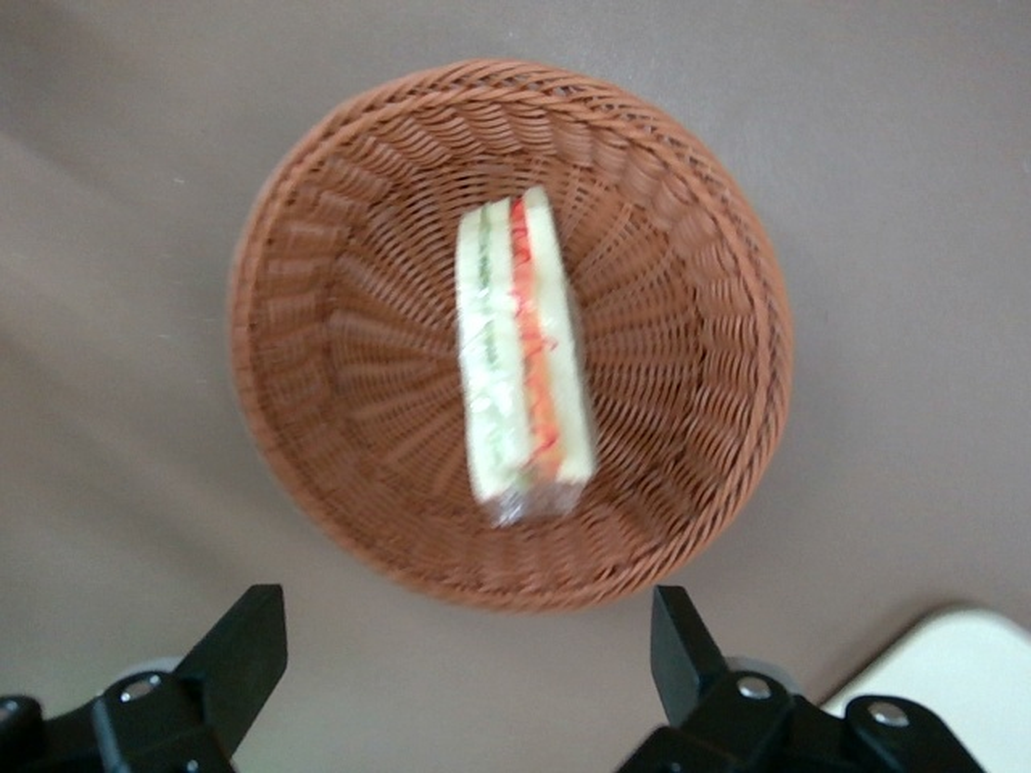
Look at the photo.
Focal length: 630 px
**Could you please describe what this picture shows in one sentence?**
A wrapped sandwich lies in a round brown wicker basket on a grey surface, with two black gripper fingers at the bottom of the view and part of a white object in the lower right corner.

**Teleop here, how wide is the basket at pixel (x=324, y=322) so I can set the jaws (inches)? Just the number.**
11.3

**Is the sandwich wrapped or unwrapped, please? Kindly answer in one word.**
Wrapped

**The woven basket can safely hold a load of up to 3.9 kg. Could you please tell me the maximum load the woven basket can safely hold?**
The woven basket can safely hold up to 3.9 kg.

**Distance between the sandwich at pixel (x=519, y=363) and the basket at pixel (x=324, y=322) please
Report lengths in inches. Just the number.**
6.0

